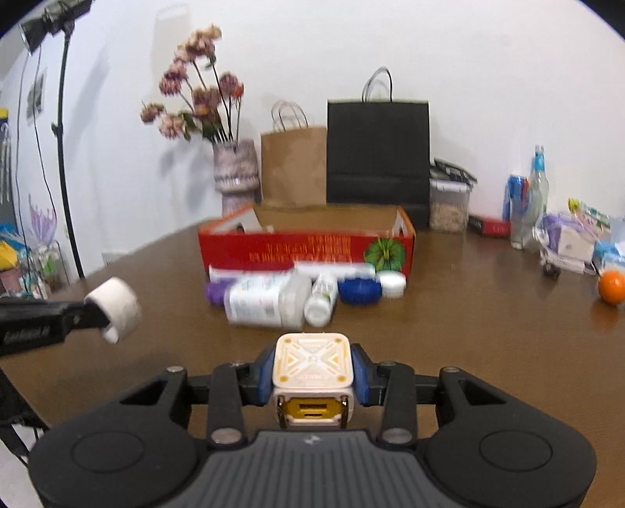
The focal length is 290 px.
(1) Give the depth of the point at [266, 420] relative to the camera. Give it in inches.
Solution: 7.5
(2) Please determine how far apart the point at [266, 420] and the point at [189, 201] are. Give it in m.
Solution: 0.960
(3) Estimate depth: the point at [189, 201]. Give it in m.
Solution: 0.960
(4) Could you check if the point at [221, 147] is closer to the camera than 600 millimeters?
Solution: No.
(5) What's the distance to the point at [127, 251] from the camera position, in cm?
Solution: 115.2
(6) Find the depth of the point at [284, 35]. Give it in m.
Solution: 0.640
